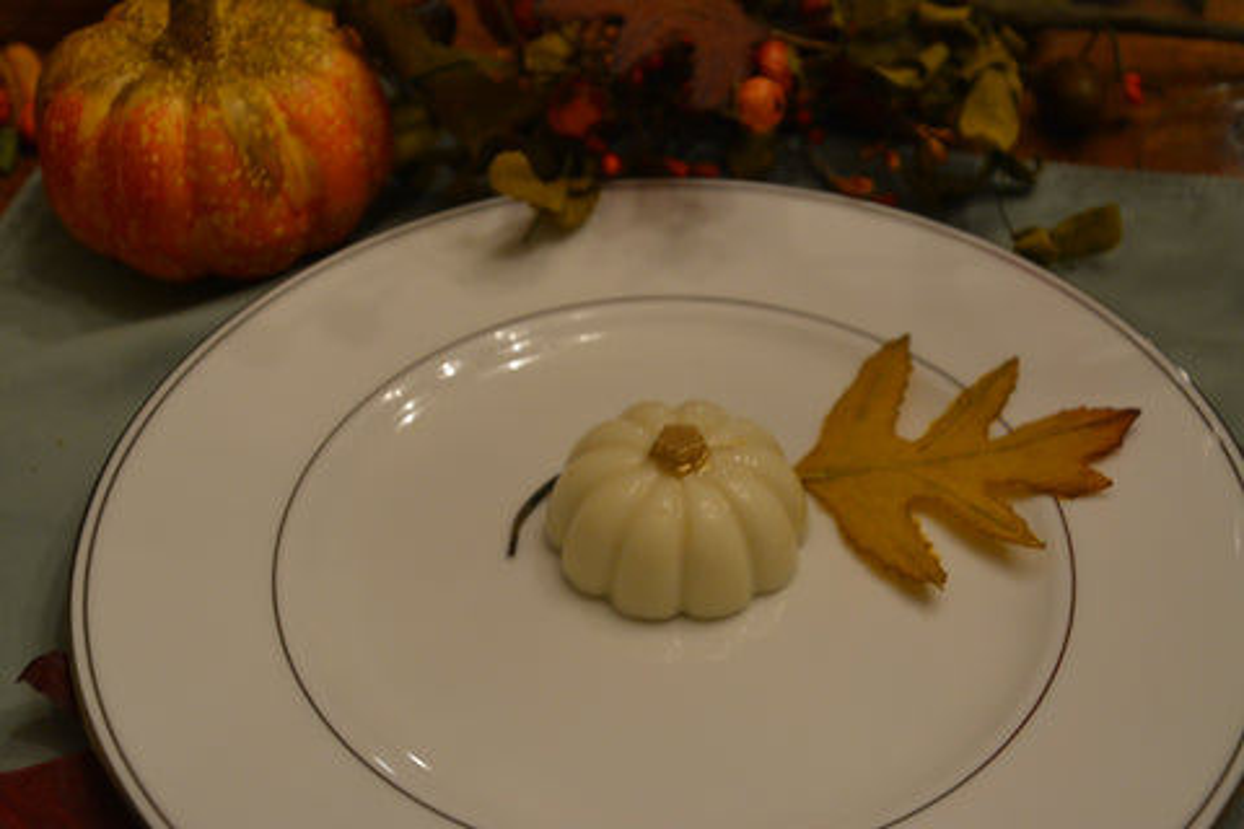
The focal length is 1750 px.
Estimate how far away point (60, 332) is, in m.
0.51
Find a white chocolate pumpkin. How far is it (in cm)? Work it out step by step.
Location: (677, 511)
Endpoints: (548, 511), (807, 514)
Size in pixels = √((807 - 548)² + (514 - 511)²) = 259 px
Real size ≈ 6.3 cm
Depth = focal length · real size / size in pixels = 1750 · 6.3 / 259 = 42.6 cm
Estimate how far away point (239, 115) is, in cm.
48.4
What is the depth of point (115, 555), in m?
0.41
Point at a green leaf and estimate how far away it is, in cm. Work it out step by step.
Location: (1074, 237)
Endpoints: (1017, 249), (1120, 224)
Size in pixels = √((1120 - 1017)² + (249 - 224)²) = 106 px
Real size ≈ 3.2 cm
Depth = focal length · real size / size in pixels = 1750 · 3.2 / 106 = 52.8 cm
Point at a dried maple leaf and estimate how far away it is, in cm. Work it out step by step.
Location: (947, 462)
Endpoints: (799, 475), (1120, 441)
Size in pixels = √((1120 - 799)² + (475 - 441)²) = 323 px
Real size ≈ 8.2 cm
Depth = focal length · real size / size in pixels = 1750 · 8.2 / 323 = 44.4 cm
